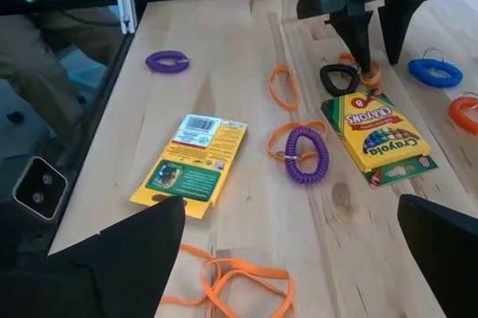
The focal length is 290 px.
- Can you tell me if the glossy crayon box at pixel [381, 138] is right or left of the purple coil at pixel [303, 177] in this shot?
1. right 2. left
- 1. right
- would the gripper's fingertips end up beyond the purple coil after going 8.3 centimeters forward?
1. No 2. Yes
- 1. No
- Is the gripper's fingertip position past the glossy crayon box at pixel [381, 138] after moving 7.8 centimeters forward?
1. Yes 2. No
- 2. No
